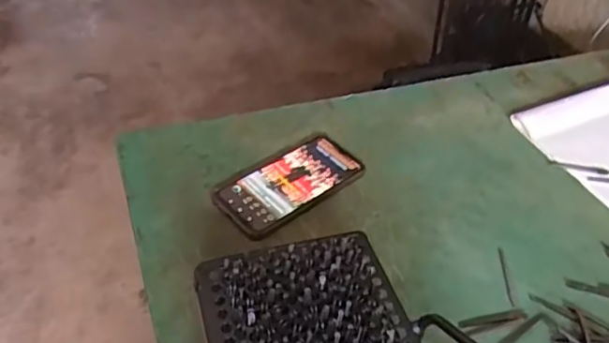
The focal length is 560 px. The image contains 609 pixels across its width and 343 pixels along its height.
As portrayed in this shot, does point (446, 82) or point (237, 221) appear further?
point (446, 82)

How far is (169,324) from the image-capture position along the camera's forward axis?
18.85 inches

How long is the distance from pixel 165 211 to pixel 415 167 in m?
0.280

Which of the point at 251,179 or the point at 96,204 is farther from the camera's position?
the point at 96,204

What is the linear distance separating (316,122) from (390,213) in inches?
6.31

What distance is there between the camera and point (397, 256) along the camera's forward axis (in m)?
0.558

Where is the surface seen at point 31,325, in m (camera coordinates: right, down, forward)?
(-0.544, 0.307, 1.125)

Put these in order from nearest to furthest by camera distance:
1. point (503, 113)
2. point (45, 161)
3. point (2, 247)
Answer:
point (503, 113) → point (2, 247) → point (45, 161)

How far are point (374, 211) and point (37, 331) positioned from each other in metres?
0.843

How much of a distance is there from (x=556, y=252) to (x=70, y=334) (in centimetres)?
92.9

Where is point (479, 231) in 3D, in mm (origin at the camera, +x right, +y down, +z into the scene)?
(183, 62, 592)

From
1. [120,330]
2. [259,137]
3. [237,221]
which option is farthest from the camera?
[120,330]

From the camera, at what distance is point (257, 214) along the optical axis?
569 millimetres

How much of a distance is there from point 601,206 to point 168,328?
19.00 inches

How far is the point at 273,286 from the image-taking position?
1.386 feet

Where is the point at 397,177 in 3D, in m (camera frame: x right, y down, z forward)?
(0.103, 0.007, 0.623)

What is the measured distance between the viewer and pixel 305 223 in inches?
22.54

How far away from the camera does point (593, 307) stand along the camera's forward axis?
0.528 m

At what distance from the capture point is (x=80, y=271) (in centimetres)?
125.1

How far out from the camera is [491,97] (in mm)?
767

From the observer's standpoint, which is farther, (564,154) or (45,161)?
(45,161)

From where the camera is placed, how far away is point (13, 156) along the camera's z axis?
1477mm

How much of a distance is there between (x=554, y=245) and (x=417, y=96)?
10.36 inches
